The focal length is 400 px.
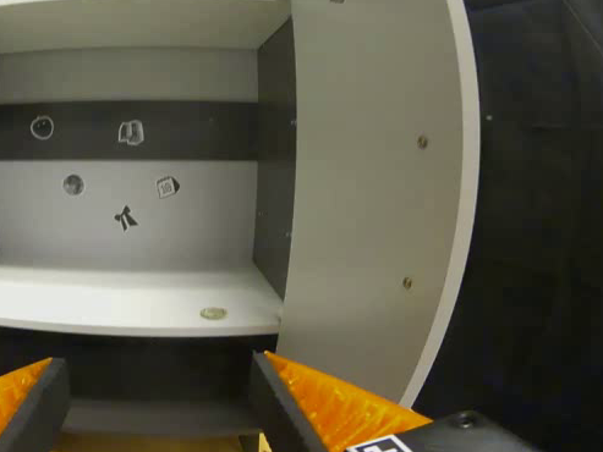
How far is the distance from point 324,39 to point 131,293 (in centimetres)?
46.2

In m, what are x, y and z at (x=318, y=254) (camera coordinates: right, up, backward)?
(0.018, -0.033, -0.399)

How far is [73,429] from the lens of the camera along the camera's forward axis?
1.362ft

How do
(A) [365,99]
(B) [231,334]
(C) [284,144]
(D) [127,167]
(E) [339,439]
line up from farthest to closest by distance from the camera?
(D) [127,167] → (C) [284,144] → (B) [231,334] → (A) [365,99] → (E) [339,439]

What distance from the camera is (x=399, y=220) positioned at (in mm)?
271

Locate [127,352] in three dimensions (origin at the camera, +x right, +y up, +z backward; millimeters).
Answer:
(-307, -282, -657)

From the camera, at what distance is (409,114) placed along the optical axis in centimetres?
25.2

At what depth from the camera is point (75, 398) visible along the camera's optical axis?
480mm

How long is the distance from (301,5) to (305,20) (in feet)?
0.074

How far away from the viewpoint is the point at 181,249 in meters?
0.717

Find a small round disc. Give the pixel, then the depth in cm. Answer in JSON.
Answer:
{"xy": [212, 313], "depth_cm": 50.4}

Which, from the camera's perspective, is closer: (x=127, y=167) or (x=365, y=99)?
(x=365, y=99)

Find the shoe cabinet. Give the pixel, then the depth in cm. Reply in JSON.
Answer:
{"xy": [114, 309], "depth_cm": 46.5}

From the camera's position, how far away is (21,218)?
59.7 cm

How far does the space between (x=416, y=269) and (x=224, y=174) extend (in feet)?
1.744

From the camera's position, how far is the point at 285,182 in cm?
55.8

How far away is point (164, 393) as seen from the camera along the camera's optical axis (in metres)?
0.555

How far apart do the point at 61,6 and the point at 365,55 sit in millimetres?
376

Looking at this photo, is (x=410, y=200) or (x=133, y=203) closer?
(x=410, y=200)
